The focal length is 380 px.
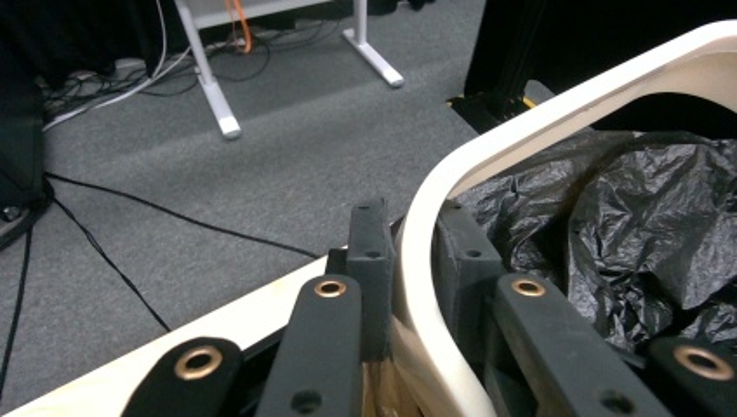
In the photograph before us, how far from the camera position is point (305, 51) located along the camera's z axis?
1.82m

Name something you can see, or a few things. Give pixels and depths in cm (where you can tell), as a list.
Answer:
- ring (557, 112)
- bag (626, 226): 14.2 cm
- white stand leg (209, 79): 156.9 cm

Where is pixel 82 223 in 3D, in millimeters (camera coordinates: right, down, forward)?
(-923, 44, 1204)

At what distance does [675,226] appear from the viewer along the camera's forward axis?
0.14 m

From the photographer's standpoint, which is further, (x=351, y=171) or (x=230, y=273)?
(x=351, y=171)

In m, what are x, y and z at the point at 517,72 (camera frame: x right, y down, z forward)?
(0.549, -0.512, 1.399)

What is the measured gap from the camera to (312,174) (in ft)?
4.46

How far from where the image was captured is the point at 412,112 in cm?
157.9

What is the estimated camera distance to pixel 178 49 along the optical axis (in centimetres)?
163.8

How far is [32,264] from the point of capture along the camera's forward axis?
1109 millimetres

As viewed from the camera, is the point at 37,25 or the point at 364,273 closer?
the point at 364,273

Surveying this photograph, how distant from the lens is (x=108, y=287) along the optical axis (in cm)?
107.9

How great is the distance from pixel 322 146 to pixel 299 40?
29.93 inches

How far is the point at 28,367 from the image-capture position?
3.098 feet

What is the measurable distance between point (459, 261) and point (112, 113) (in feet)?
5.99

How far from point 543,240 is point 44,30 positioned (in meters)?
2.00

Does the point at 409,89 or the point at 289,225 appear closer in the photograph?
the point at 289,225

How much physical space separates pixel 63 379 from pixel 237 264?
1.603 feet
